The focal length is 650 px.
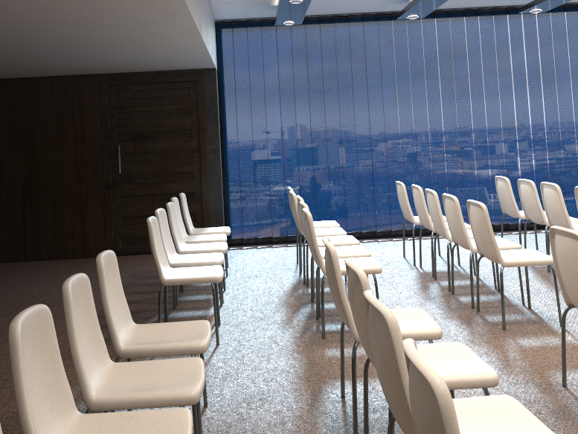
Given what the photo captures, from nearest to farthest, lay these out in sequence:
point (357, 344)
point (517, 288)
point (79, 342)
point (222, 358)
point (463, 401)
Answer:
point (463, 401) → point (79, 342) → point (357, 344) → point (222, 358) → point (517, 288)

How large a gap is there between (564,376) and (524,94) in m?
6.18

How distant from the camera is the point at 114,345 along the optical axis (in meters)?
3.23

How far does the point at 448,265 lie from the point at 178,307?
244cm

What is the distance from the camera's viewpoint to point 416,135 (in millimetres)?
9105

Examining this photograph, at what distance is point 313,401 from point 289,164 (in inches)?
218

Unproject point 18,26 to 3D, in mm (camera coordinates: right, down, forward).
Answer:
(-2191, -1522, 5024)

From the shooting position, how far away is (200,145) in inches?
344

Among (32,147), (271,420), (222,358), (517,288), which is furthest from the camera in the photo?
(32,147)

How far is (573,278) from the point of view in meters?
3.48

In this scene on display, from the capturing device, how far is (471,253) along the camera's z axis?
5.52m

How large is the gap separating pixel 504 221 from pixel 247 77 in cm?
409

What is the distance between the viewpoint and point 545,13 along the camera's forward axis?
29.7 ft

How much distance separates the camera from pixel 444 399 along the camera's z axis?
1500 mm

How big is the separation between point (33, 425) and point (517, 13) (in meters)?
8.72

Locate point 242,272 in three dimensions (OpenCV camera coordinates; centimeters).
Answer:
(-52, 59, 742)

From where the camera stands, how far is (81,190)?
8.69m

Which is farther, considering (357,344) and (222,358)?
(222,358)

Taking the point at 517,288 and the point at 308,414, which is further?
the point at 517,288

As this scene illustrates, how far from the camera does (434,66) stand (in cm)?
904

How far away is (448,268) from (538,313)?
957 mm

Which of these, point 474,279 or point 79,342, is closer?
point 79,342

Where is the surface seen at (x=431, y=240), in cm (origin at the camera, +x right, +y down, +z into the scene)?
(142, 22, 670)
